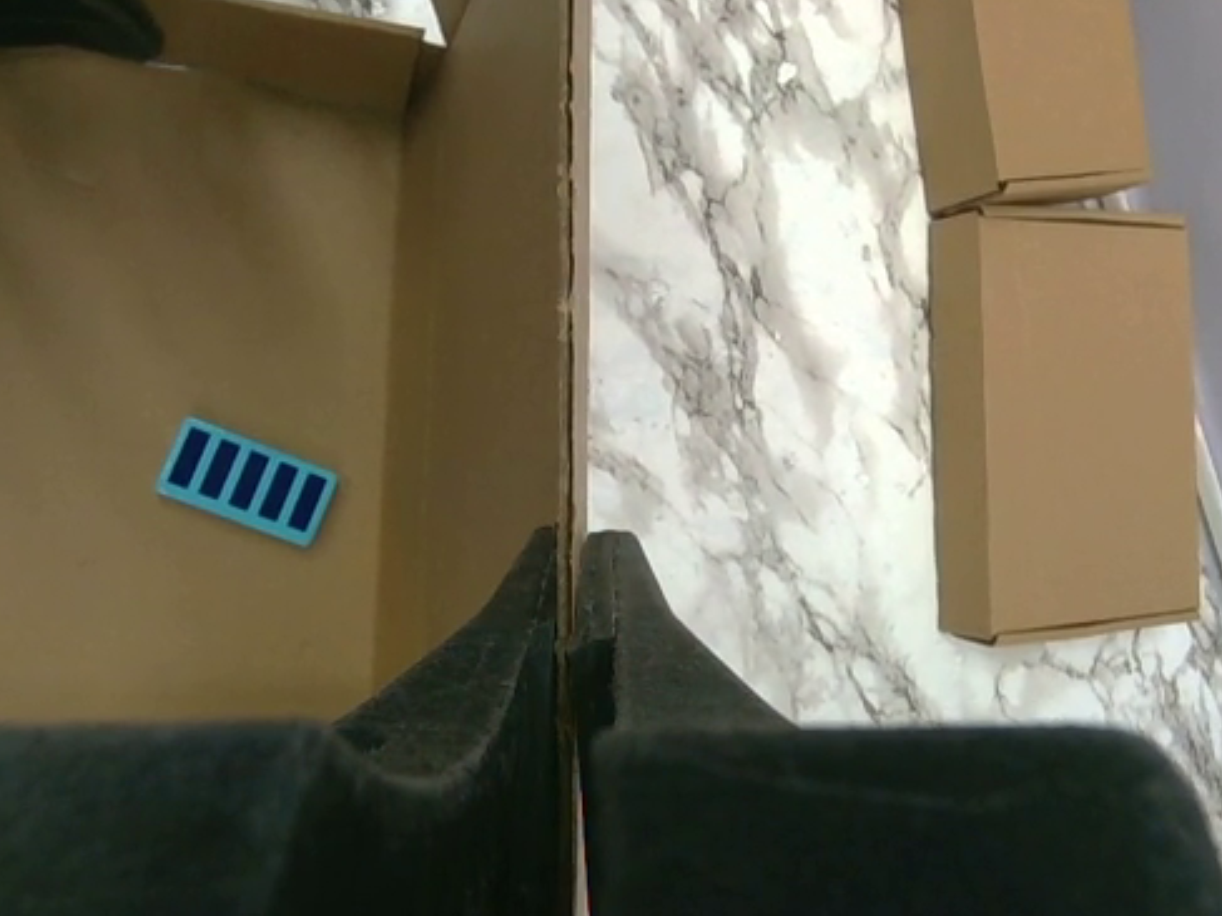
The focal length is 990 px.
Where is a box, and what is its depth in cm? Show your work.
Location: (1060, 307)
Opposite edges: (1055, 211), (1071, 633)
Size in pixels = sqrt((1071 - 1055)^2 + (633 - 211)^2) = 422 px
Actual size: about 19.9 cm
Depth = focal length * actual size / size in pixels = 990 * 19.9 / 422 = 46.7 cm
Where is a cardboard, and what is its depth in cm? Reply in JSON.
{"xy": [289, 232], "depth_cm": 36.7}
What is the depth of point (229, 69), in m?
0.355
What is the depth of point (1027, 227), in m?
0.458
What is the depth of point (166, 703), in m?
0.351
